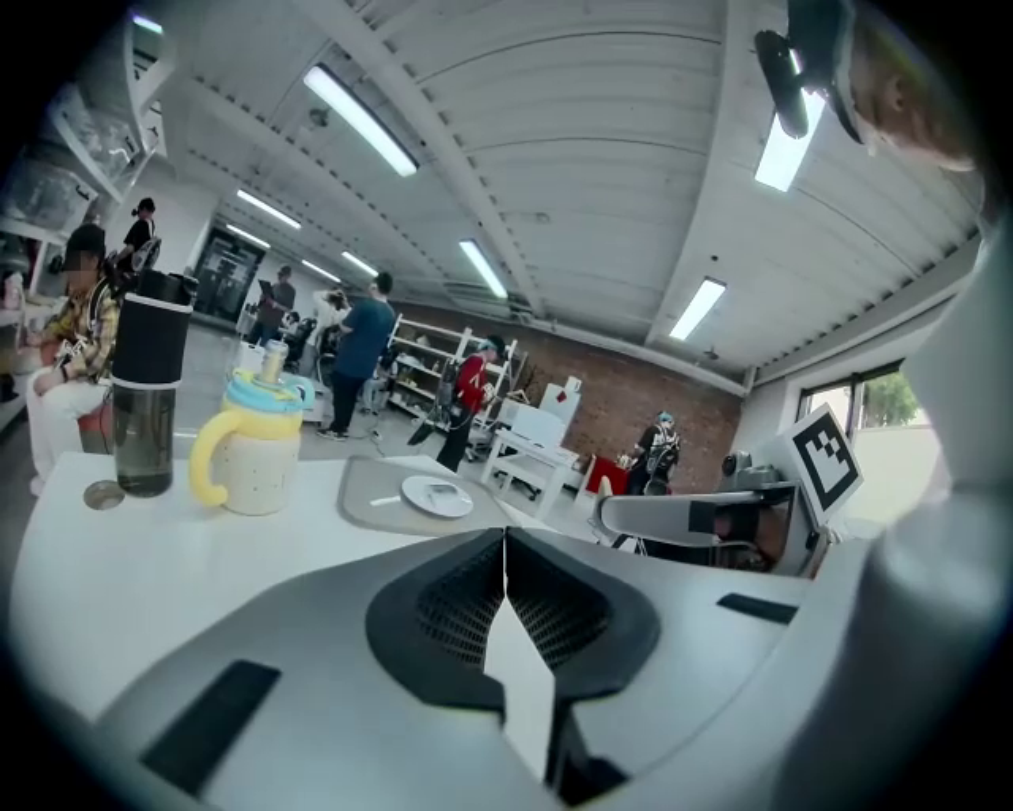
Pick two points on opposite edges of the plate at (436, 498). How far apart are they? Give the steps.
Actual size ~ 15.3 cm
Edge pixels: (401, 488), (472, 506)
Apparent size = sqrt((472 - 401)**2 + (506 - 488)**2) = 73 px
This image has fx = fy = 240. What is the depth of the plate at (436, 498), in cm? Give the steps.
Distance from the camera = focal length * actual size / apparent size = 240 * 15.3 / 73 = 50.3 cm
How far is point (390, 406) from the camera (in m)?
4.671
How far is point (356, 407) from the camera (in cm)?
350.1
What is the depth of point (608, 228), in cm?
188.1
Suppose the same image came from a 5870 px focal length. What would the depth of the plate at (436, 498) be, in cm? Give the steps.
Distance from the camera = focal length * actual size / apparent size = 5870 * 15.3 / 73 = 1230.3 cm
